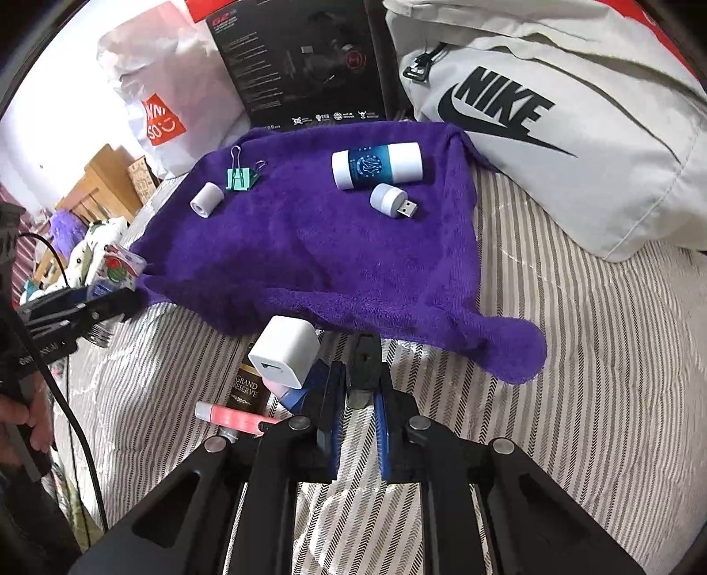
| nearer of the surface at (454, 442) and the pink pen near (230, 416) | The surface at (454, 442) |
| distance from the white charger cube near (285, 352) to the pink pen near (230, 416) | 0.058 m |
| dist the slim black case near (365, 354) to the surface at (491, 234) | 0.147 m |
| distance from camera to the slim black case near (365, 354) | 0.113 m |
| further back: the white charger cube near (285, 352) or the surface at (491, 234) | The surface at (491, 234) |
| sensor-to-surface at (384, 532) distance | 0.110 m |
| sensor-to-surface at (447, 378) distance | 0.147 m |
